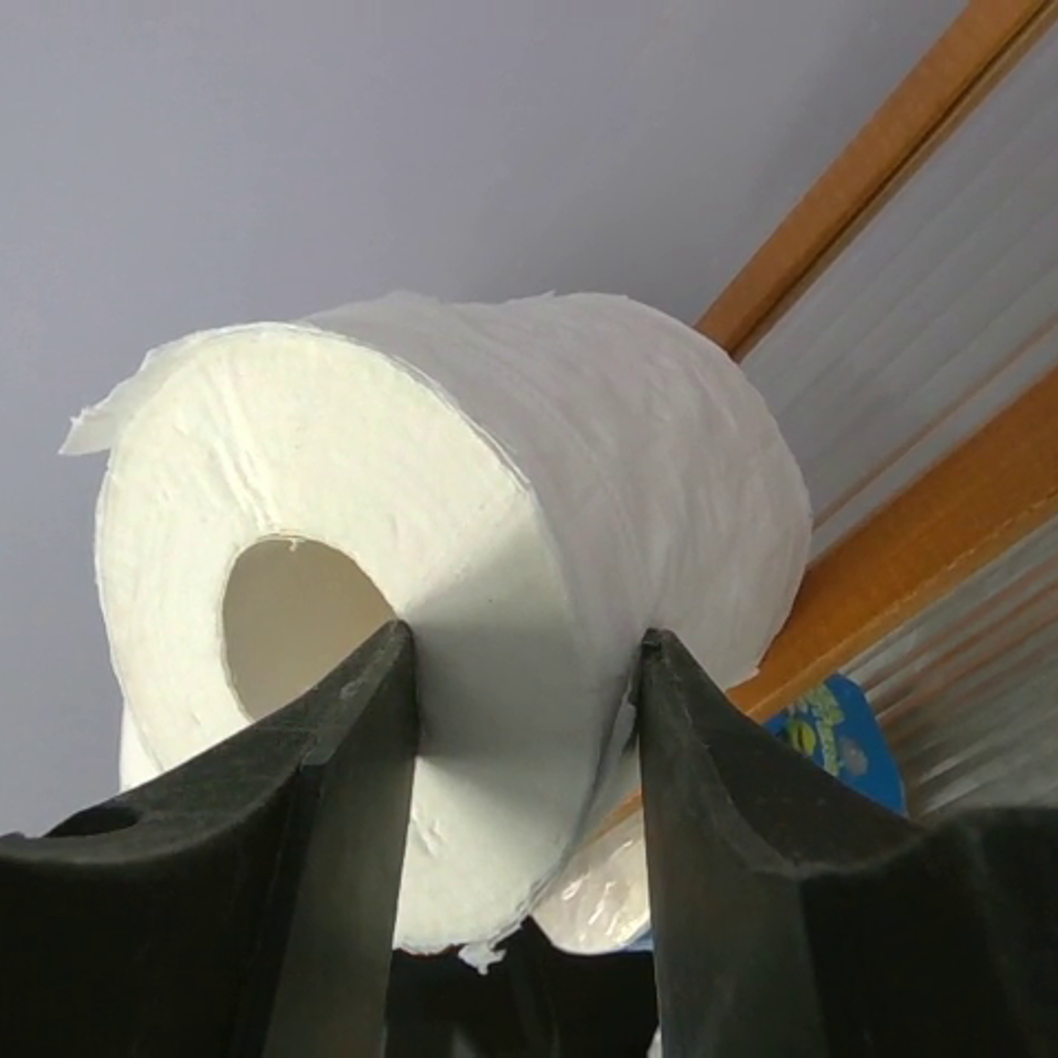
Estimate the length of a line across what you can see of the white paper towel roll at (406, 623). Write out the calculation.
Physical span ≈ 13.7 cm
Edge pixels: (119, 676), (804, 551)
Apparent span = √((804 − 119)² + (676 − 551)²) = 696 px
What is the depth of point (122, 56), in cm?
26.2
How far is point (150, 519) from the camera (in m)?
0.158
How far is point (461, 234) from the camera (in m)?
0.327
